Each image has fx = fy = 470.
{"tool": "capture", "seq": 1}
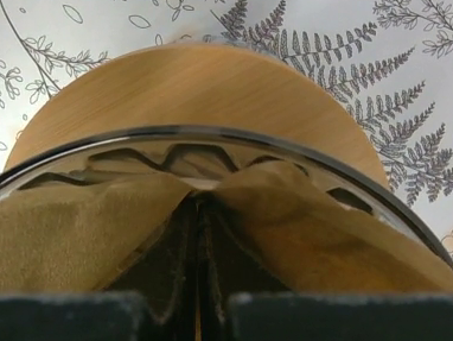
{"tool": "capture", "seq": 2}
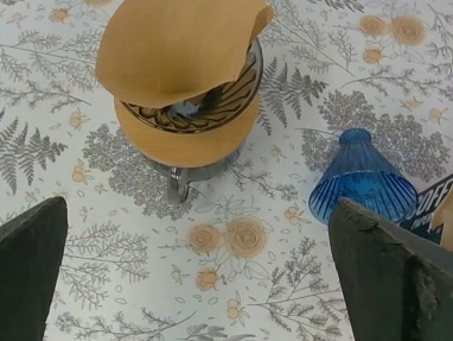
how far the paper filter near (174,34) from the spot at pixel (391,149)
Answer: 271 mm
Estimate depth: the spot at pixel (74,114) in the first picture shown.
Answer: 129 mm
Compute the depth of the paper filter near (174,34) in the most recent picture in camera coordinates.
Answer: 348 mm
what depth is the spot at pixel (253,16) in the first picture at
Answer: 219 mm
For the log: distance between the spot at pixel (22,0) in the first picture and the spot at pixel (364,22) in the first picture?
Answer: 163 mm
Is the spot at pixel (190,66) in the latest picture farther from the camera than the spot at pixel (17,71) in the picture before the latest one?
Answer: Yep
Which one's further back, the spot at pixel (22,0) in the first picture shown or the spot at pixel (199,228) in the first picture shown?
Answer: The spot at pixel (22,0) in the first picture shown
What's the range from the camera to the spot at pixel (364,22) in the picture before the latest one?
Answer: 221 mm
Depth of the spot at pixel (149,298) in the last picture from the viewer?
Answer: 439 mm
